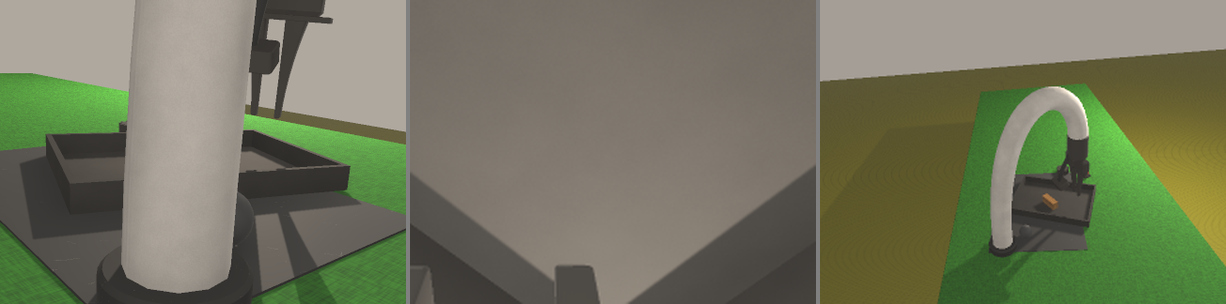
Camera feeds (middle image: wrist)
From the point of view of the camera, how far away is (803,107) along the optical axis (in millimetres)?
146

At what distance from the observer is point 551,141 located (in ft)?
0.445

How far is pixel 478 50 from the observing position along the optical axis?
11.6cm

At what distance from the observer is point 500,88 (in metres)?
0.123
